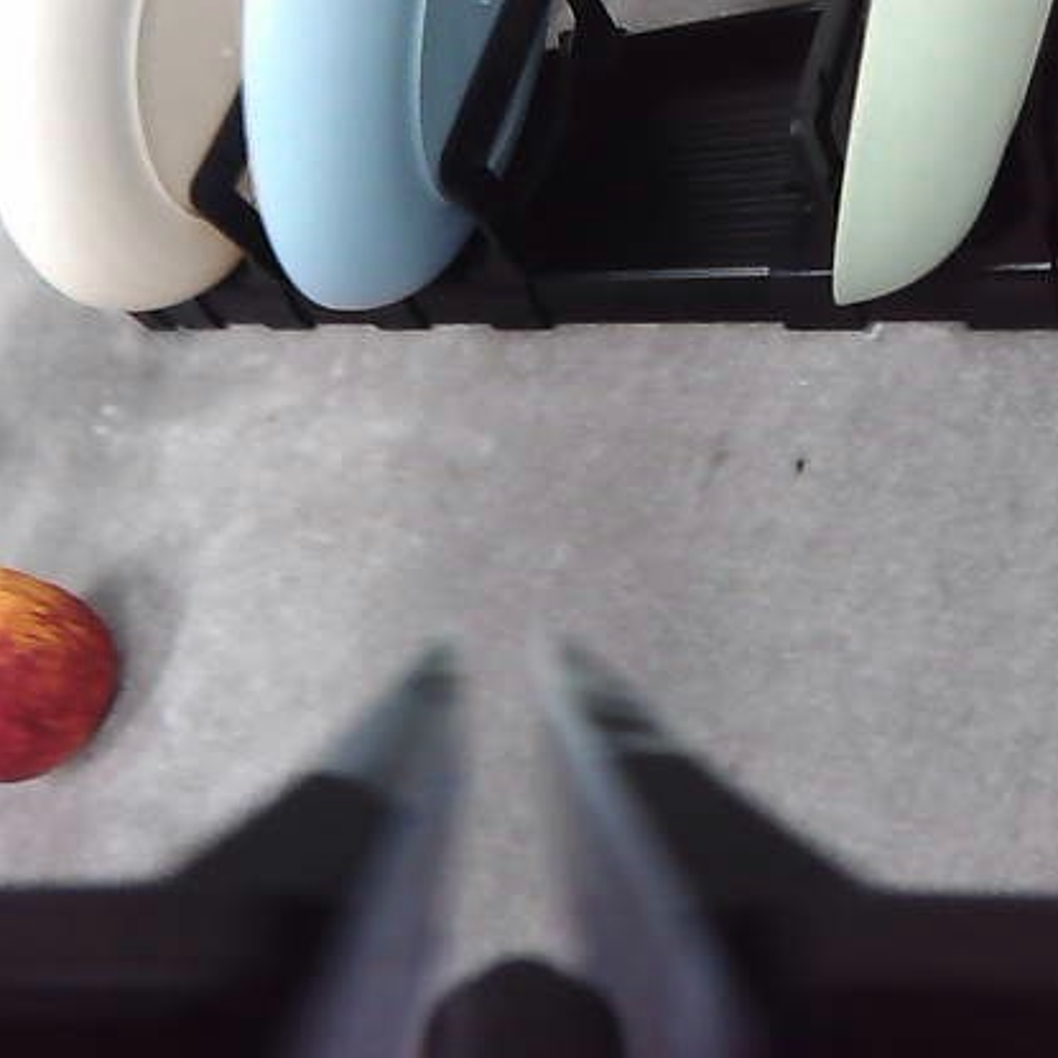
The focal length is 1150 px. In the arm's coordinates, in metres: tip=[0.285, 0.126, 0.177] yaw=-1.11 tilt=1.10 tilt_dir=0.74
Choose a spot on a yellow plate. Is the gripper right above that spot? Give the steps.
Yellow plate: pixel (77, 65)
Going straight down, the gripper lands at: (863, 974)
Error right in the picture ~ -0.152 m
Error up in the picture ~ 0.238 m
Picture right, in the arm's axes = (cos(yaw), sin(yaw)) = (cos(-1.11), sin(-1.11)) = (0.445, -0.896)
Picture up, in the arm's axes = (-sin(yaw), cos(yaw)) = (0.896, 0.445)
Move = error right * picture right + error up * picture up = -0.152 * (0.445, -0.896) + 0.238 * (0.896, 0.445) = (0.146, 0.242) m
Target = tip + move = (0.285, 0.126) + (0.146, 0.242) = (0.431, 0.368) m
Distance to move = sqrt(0.146**2 + 0.242**2) = 0.283 m
Lined up (within 0.02 m)? 0.283 >= 0.02, so no
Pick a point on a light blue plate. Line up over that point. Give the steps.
Light blue plate: pixel (358, 65)
Going straight down, the gripper lands at: (863, 974)
Error right in the picture ~ -0.050 m
Error up in the picture ~ 0.178 m
Picture right, in the arm's axes = (cos(yaw), sin(yaw)) = (cos(-1.11), sin(-1.11)) = (0.445, -0.896)
Picture up, in the arm's axes = (-sin(yaw), cos(yaw)) = (0.896, 0.445)
Move = error right * picture right + error up * picture up = -0.050 * (0.445, -0.896) + 0.178 * (0.896, 0.445) = (0.137, 0.124) m
Target = tip + move = (0.285, 0.126) + (0.137, 0.124) = (0.422, 0.250) m
Distance to move = sqrt(0.137**2 + 0.124**2) = 0.185 m
Lined up already (within 0.02 m)? 0.185 >= 0.02, so no
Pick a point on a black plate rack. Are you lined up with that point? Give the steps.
Black plate rack: pixel (689, 166)
Going straight down, the gripper lands at: (863, 974)
Error right in the picture ~ -0.006 m
Error up in the picture ~ 0.249 m
Picture right, in the arm's axes = (cos(yaw), sin(yaw)) = (cos(-1.11), sin(-1.11)) = (0.445, -0.896)
Picture up, in the arm's axes = (-sin(yaw), cos(yaw)) = (0.896, 0.445)
Move = error right * picture right + error up * picture up = -0.006 * (0.445, -0.896) + 0.249 * (0.896, 0.445) = (0.220, 0.116) m
Target = tip + move = (0.285, 0.126) + (0.220, 0.116) = (0.505, 0.242) m
Distance to move = sqrt(0.220**2 + 0.116**2) = 0.249 m
Lined up (within 0.02 m)? 0.249 >= 0.02, so no
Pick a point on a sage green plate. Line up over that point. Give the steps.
Sage green plate: pixel (957, 39)
Going straight down, the gripper lands at: (863, 974)
Error right in the picture ~ 0.071 m
Error up in the picture ~ 0.110 m
Picture right, in the arm's axes = (cos(yaw), sin(yaw)) = (cos(-1.11), sin(-1.11)) = (0.445, -0.896)
Picture up, in the arm's axes = (-sin(yaw), cos(yaw)) = (0.896, 0.445)
Move = error right * picture right + error up * picture up = 0.071 * (0.445, -0.896) + 0.110 * (0.896, 0.445) = (0.130, -0.015) m
Target = tip + move = (0.285, 0.126) + (0.130, -0.015) = (0.415, 0.111) m
Distance to move = sqrt(0.130**2 + (-0.015)**2) = 0.131 m
Lined up already (within 0.02 m)? 0.131 >= 0.02, so no
